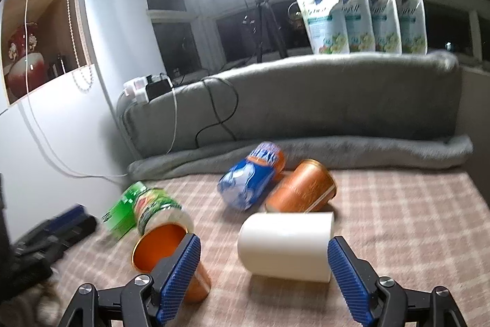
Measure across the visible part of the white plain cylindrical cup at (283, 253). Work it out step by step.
Physical size ≈ 6.9 cm
Endpoints: (282, 278), (287, 212)
Size in pixels = sqrt((287 - 282)^2 + (278 - 212)^2) = 66 px
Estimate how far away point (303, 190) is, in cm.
26.8
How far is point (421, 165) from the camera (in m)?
0.306
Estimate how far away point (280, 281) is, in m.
0.227
